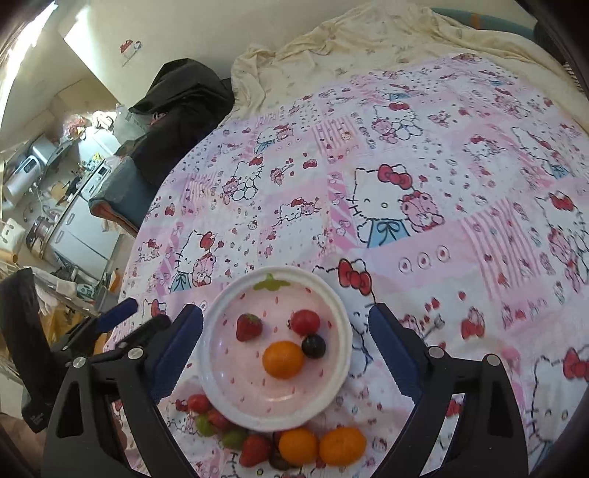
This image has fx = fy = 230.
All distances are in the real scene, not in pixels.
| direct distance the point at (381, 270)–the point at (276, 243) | 14.6 cm. |
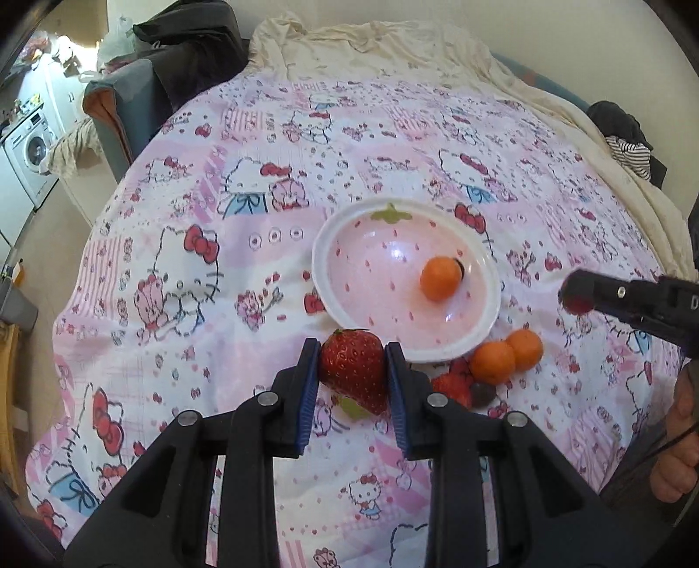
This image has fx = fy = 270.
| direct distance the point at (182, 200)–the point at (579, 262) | 54.1 cm. |
